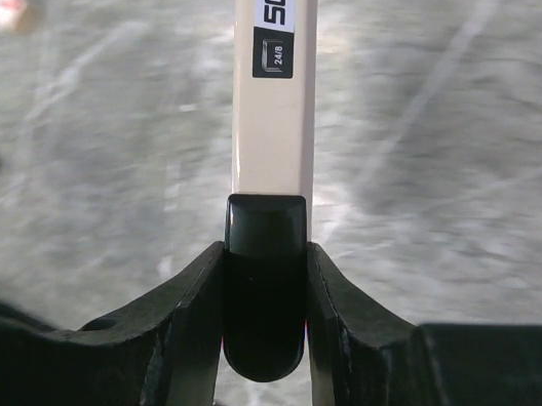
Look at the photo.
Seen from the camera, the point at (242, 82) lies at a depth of 130mm.
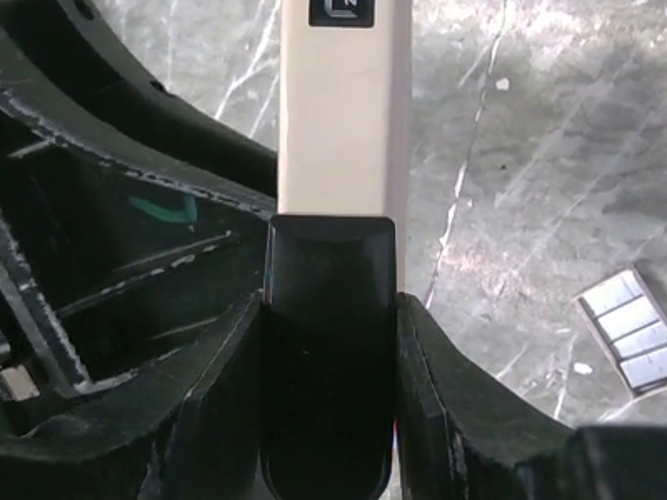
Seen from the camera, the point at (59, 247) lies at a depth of 165mm.
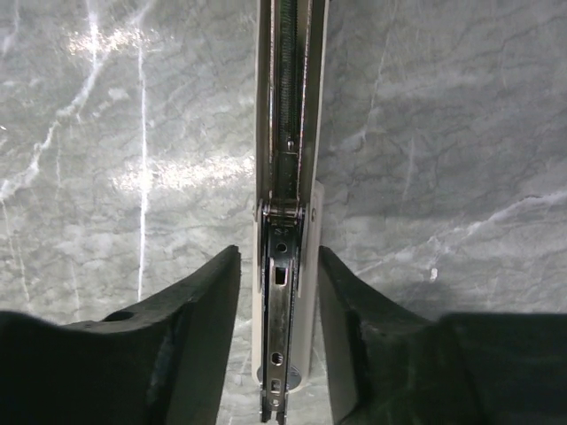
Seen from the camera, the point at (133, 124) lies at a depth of 160mm.
